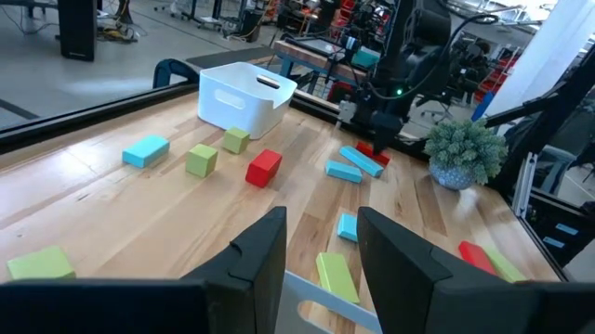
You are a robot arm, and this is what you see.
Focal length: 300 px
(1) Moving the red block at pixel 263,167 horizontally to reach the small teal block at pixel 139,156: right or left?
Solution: left
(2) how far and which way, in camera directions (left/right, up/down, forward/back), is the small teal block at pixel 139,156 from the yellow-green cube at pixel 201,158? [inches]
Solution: left 3 inches, up 0 inches, back 1 inch
